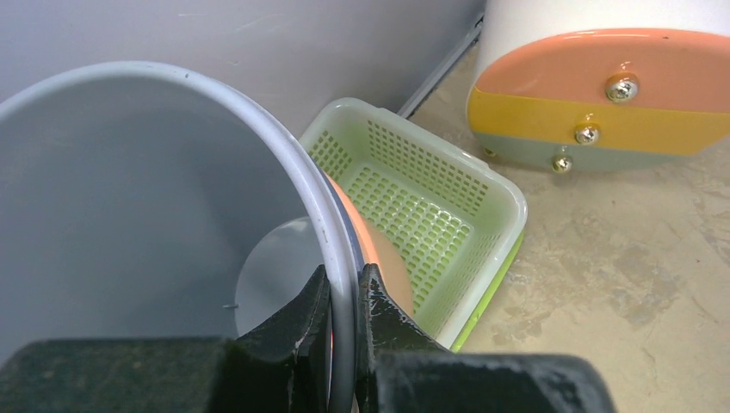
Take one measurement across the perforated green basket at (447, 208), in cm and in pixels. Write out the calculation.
Physical span ≈ 27.1 cm
Opposite edges: (304, 135), (500, 281)
Apparent span = √((500 - 304)² + (281 - 135)²) = 244 px
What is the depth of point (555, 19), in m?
0.273
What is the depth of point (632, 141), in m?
0.357
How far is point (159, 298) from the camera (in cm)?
22.7
